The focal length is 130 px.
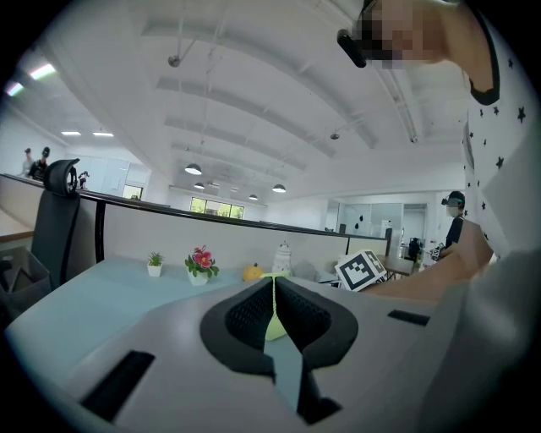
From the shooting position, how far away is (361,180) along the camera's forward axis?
3583 millimetres

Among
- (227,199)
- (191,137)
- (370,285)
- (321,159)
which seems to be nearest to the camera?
(370,285)

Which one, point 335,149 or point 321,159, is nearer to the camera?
point 335,149

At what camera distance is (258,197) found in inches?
237.83

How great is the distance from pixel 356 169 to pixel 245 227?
4.506 meters

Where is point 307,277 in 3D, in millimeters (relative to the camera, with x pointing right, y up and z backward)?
(94, -164, -307)

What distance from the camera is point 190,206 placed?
195.72 inches

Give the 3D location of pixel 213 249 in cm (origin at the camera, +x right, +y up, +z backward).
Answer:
(-28.4, -17.2, -58.6)

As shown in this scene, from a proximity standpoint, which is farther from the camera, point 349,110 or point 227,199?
point 227,199

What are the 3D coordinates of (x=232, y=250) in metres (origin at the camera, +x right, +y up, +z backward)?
(-0.198, -0.185, -0.632)

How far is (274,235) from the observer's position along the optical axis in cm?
75.5

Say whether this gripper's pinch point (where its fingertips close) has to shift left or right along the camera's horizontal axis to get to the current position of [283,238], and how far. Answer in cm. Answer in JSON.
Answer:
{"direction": "right", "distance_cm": 7.0}

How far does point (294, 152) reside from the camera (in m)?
4.294

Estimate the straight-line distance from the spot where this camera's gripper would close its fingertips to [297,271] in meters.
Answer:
0.234

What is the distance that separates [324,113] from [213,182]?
4.926 m

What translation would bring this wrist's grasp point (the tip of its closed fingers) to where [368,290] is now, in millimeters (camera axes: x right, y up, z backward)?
(158, -76, -58)

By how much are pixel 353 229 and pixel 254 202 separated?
4.460 meters

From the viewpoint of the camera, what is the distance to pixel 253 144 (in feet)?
13.418

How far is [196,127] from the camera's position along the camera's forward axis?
3179 millimetres

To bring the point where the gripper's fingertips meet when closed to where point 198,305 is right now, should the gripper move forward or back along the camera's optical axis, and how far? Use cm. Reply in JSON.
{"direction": "back", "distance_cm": 5.0}

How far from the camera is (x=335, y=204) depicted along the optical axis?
5066mm

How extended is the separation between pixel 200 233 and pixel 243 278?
0.943 ft

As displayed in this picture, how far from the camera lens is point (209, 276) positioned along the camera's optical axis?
0.397 m

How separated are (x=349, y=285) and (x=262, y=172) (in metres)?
5.626

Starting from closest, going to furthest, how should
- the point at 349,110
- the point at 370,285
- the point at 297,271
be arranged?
the point at 370,285 → the point at 297,271 → the point at 349,110

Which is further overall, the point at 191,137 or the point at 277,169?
the point at 277,169

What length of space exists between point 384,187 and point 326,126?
245.6 centimetres
